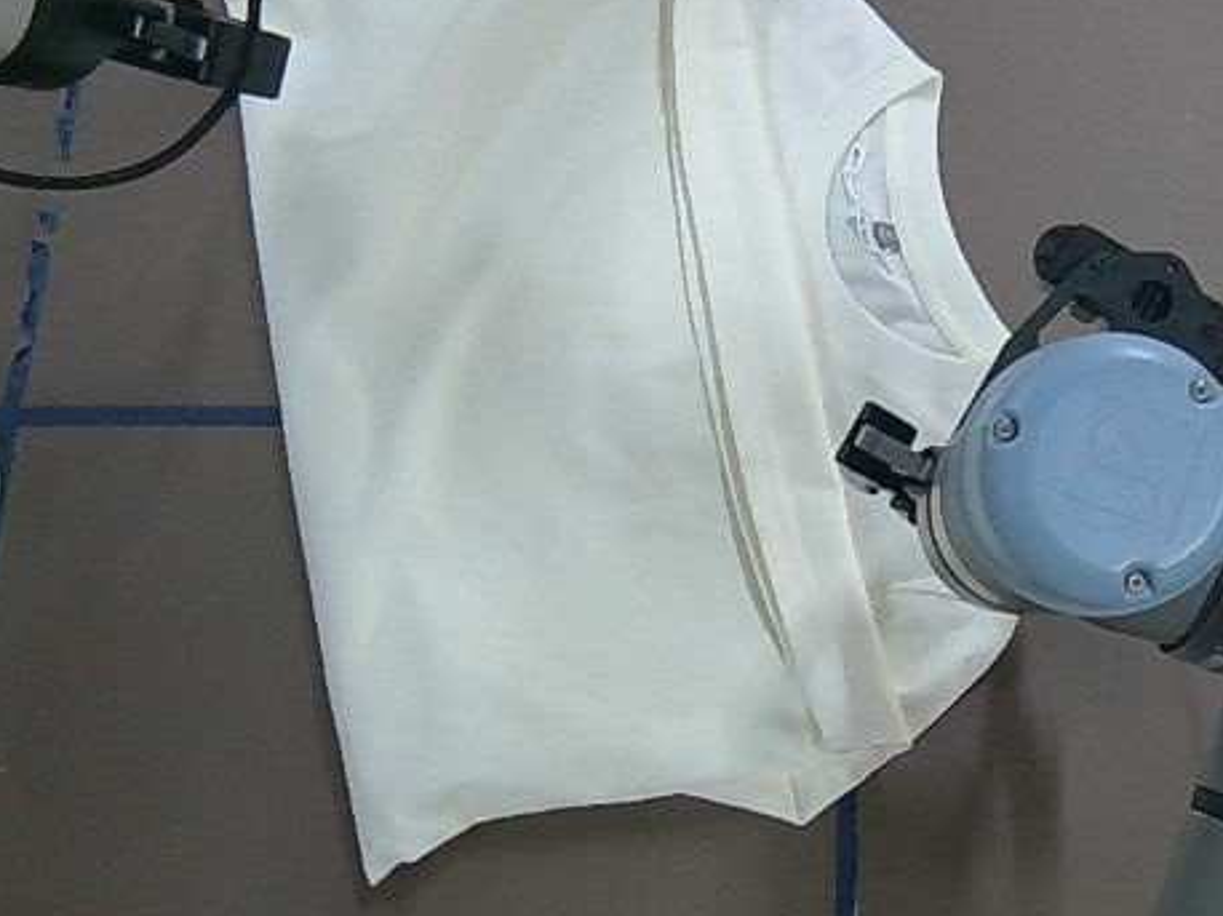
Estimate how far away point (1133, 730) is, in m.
0.848
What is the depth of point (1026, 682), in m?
0.854
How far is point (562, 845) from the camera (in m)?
0.824
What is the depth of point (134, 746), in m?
0.833
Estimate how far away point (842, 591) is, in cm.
83.9
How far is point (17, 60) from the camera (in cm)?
70.7
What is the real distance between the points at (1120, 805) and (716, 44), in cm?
43.8
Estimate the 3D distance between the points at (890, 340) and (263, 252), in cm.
31.3
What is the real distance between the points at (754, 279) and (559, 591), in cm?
18.2
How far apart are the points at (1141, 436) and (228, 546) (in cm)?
52.8
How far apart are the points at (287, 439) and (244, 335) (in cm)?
6.2
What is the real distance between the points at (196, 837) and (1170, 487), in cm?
51.5
